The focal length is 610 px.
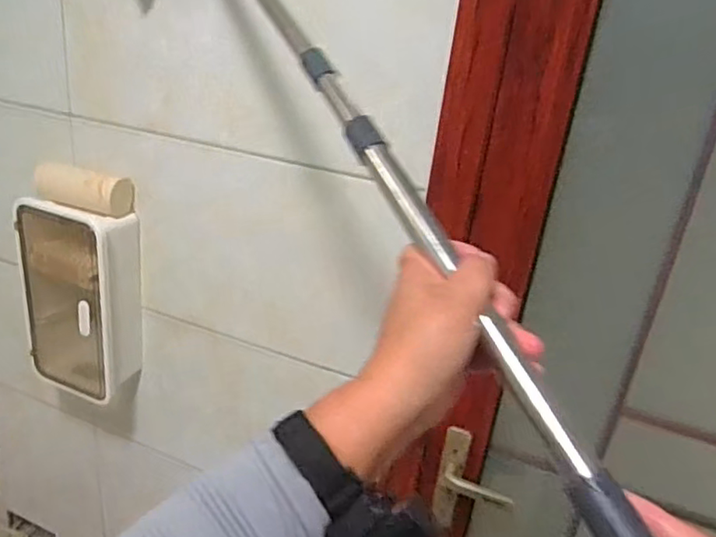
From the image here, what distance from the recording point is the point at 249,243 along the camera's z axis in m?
0.899

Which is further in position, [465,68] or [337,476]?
[465,68]

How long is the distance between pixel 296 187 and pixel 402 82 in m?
0.208

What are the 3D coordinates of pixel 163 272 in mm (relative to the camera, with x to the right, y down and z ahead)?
(-325, 7, 1000)

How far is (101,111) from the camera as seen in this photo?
924 millimetres

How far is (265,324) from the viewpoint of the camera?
937mm

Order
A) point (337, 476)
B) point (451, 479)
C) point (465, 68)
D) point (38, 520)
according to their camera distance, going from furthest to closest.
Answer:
1. point (38, 520)
2. point (451, 479)
3. point (465, 68)
4. point (337, 476)

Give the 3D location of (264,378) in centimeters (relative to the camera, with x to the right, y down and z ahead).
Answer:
(-15.3, 17.9, 97.6)

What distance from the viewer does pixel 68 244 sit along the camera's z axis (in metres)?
0.924

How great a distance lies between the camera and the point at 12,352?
125.3cm

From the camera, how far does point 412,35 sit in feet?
2.355

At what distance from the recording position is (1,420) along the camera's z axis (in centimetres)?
137.2

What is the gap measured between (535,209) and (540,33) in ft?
0.638

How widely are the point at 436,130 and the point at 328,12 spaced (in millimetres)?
199

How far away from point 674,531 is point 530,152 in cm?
47.9

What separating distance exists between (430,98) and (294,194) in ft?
0.767

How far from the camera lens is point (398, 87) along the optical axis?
744 mm

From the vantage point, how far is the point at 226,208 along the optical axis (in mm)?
892

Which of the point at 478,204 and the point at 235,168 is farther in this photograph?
the point at 235,168

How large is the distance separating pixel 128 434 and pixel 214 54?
29.43 inches

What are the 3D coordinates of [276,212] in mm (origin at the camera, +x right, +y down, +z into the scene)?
(-117, -79, 868)

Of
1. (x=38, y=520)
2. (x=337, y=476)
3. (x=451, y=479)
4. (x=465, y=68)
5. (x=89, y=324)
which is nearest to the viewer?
(x=337, y=476)

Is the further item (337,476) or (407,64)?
(407,64)
